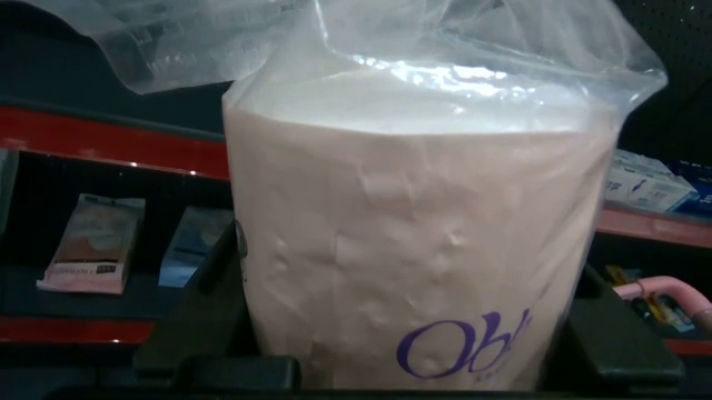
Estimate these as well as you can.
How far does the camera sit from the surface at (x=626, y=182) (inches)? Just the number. 19.6
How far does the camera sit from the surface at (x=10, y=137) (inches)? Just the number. 12.1
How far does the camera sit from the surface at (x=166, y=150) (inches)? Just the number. 13.3
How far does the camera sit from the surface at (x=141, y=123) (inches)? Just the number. 13.1
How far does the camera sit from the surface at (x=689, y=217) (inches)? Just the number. 22.4
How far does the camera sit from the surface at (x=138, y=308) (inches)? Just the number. 23.2
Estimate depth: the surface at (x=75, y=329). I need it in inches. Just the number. 22.3
